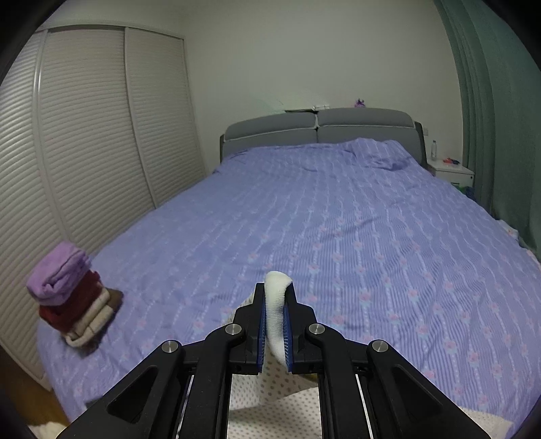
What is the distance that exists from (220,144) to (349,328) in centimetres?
200.8

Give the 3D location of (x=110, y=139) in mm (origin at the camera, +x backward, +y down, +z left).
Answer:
(-1077, -690, 1218)

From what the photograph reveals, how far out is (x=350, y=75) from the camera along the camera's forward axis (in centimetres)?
141.6

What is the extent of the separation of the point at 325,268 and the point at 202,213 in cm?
57.9

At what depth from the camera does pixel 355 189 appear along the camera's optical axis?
2.523 ft

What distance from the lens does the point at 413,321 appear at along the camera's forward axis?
27.2 cm

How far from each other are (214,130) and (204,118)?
187 mm

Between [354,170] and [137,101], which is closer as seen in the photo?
[354,170]

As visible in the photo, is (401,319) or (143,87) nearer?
(401,319)

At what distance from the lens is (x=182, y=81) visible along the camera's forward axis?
1.676m

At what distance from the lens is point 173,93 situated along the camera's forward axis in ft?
5.244

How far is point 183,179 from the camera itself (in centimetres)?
195.4

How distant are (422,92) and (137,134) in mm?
2554

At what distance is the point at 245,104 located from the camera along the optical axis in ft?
5.915

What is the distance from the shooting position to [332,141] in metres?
1.498

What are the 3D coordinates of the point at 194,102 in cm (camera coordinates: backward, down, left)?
(-188.6, -145.9, 88.5)

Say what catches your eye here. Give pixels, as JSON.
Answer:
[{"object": "wardrobe", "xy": [85, 135]}]

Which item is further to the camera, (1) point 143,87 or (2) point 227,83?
(2) point 227,83
